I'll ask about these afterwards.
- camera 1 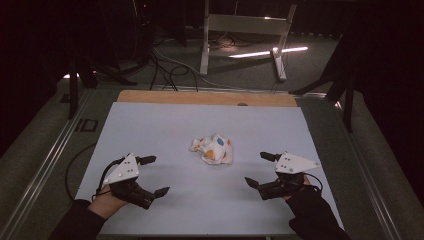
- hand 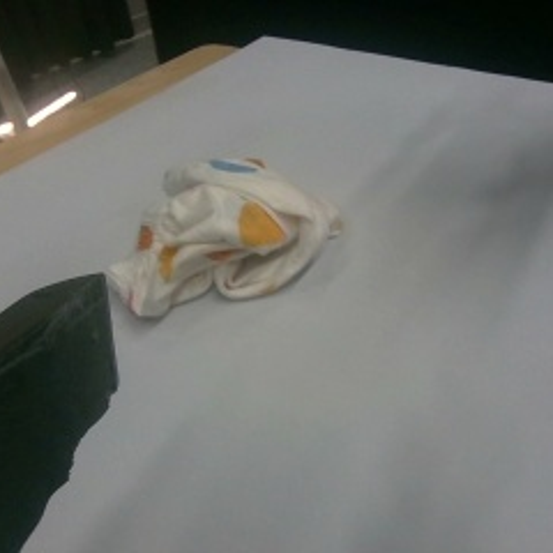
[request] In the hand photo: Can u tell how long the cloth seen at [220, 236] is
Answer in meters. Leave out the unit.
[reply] 0.129
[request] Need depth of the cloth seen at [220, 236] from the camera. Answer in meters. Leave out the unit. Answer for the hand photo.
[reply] 0.276
